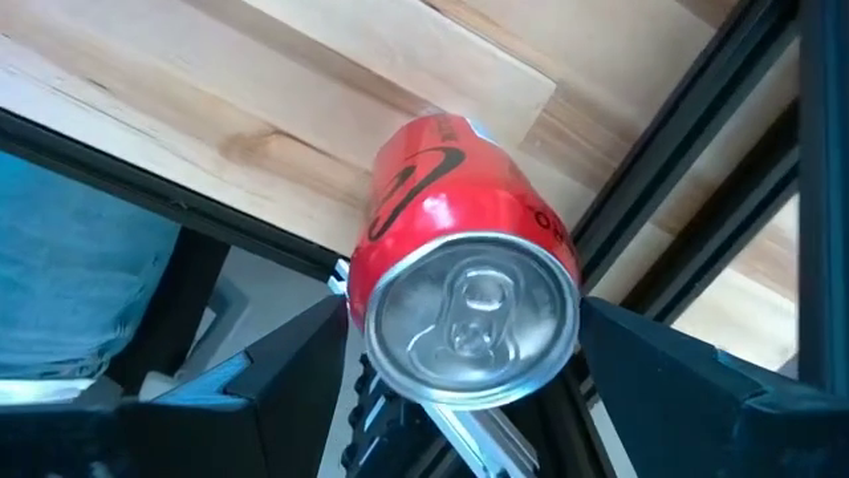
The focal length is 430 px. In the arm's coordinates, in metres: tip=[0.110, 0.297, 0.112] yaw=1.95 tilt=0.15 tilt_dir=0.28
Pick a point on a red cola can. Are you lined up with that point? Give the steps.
Red cola can: pixel (464, 298)
Going straight down, the gripper lands at: (475, 313)
Error right in the image ~ -0.004 m
Error up in the image ~ 0.005 m
Image right, in the arm's axes = (cos(yaw), sin(yaw)) = (cos(1.95), sin(1.95)) = (-0.370, 0.929)
Image up, in the arm's axes = (-sin(yaw), cos(yaw)) = (-0.929, -0.370)
Move = error right * image right + error up * image up = -0.004 * (-0.370, 0.929) + 0.005 * (-0.929, -0.370) = (-0.003, -0.006) m
Goal = tip + move = (0.110, 0.297) + (-0.003, -0.006) = (0.107, 0.291) m
Length of the move = sqrt((-0.003)**2 + (-0.006)**2) = 0.007 m
Lined up (within 0.02 m)? 0.007 < 0.02, so yes
